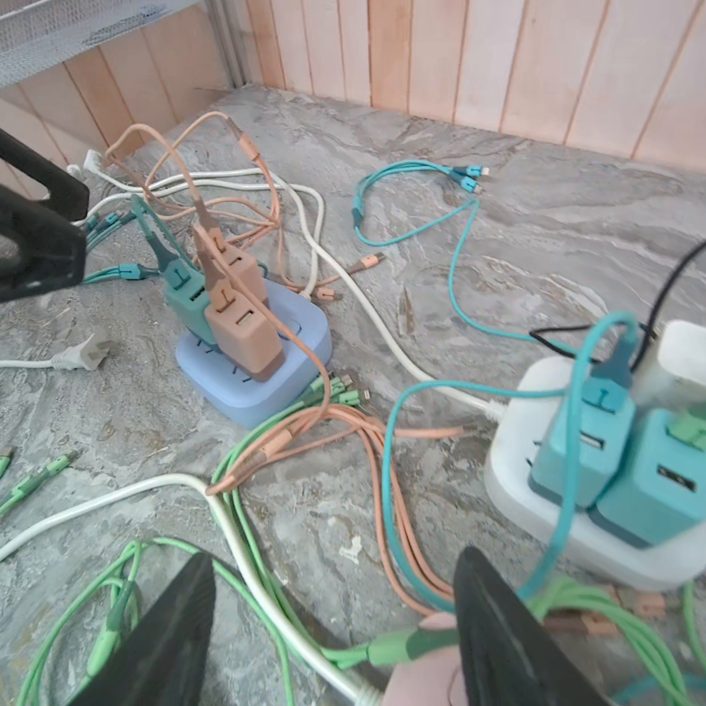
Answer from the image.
* **approach-axis distance from the gripper tips to the teal plug at (x=658, y=499):** 0.04 m
* **sideways offset of the teal plug at (x=658, y=499) from fingertips:** Right by 0.13 m
